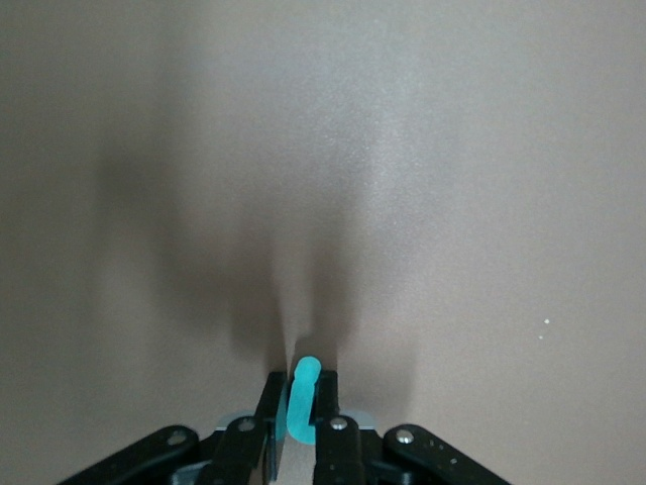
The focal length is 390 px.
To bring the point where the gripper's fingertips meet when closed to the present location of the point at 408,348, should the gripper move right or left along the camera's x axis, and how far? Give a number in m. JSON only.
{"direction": "right", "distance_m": 0.043}

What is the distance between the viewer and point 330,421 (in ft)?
0.389

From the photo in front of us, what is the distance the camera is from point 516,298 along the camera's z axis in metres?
0.156

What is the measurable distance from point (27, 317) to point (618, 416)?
0.243 m

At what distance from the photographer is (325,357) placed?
15.5 centimetres

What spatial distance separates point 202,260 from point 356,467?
0.091 metres

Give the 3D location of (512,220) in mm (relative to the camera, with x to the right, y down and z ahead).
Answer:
(72, -10, 151)

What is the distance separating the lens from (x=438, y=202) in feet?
0.488

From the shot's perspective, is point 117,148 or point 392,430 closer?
point 392,430

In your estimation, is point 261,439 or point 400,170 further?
point 400,170

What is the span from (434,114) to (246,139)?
0.228 ft

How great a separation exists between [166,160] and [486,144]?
0.389 ft

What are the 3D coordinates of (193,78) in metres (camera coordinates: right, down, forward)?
(-0.047, -0.060, 0.138)

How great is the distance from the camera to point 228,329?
15.1cm

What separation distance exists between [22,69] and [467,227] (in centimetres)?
16.9

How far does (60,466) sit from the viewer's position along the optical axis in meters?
0.156

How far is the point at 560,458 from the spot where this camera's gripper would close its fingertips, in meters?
0.116

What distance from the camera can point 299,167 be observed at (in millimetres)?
144

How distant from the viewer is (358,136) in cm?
14.4

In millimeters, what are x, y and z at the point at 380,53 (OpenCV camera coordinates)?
(19, -70, 140)

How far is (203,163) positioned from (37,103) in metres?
0.060

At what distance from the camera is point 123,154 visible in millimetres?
140

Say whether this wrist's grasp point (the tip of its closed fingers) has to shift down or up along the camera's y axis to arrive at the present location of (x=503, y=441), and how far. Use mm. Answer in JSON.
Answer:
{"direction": "down", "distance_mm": 20}

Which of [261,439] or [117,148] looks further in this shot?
[117,148]

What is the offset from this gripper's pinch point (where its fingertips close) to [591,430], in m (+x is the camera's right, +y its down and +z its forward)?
(0.125, 0.017, 0.003)
